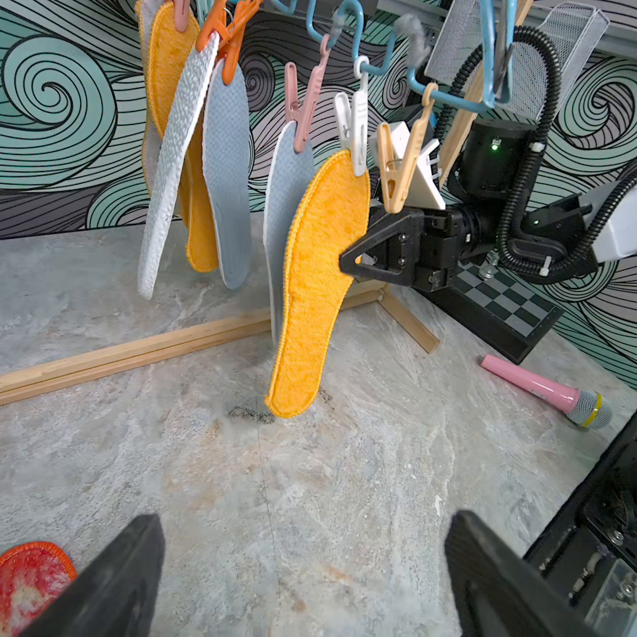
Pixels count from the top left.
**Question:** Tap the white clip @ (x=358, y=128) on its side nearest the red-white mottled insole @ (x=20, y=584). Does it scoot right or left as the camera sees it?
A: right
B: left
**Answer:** A

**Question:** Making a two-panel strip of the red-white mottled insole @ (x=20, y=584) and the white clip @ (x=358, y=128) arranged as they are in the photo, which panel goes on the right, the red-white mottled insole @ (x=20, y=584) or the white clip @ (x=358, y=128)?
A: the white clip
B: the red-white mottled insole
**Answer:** A

